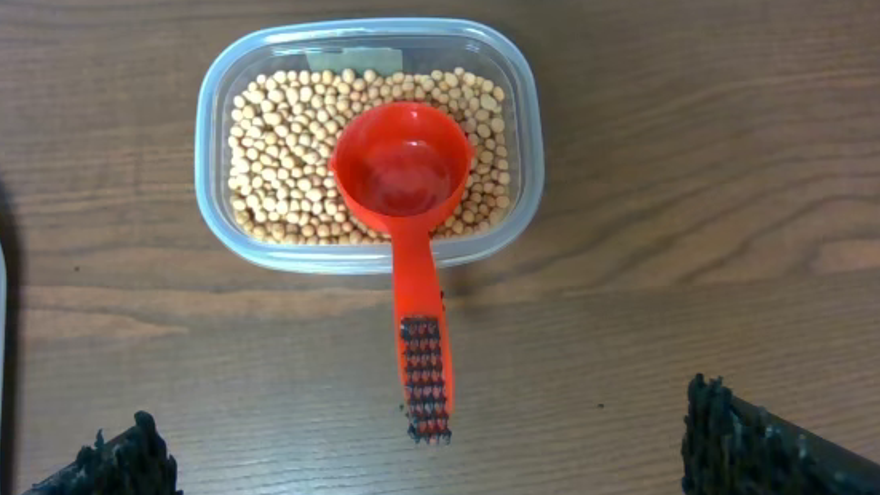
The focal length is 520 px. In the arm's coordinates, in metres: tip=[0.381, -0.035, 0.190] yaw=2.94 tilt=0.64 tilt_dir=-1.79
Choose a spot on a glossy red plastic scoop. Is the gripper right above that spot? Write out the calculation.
Glossy red plastic scoop: at (401, 168)
Spot straight below the gripper: (406, 412)
Offset right in the image ≈ -0.004 m
Offset up in the image ≈ 0.119 m
Image right, in the arm's axes = (cos(yaw), sin(yaw)) = (cos(2.94), sin(2.94)) = (-0.980, 0.200)
Image up, in the arm's axes = (-sin(yaw), cos(yaw)) = (-0.200, -0.980)
Move = offset right × image right + offset up × image up = -0.004 × (-0.980, 0.200) + 0.119 × (-0.200, -0.980) = (-0.020, -0.117) m
Target = tip + move = (0.381, -0.035) + (-0.020, -0.117) = (0.361, -0.152) m
Distance to move = √((-0.020)² + (-0.117)²) = 0.119 m
Lined up (within 0.02 m)? 0.119 ≥ 0.02, so no
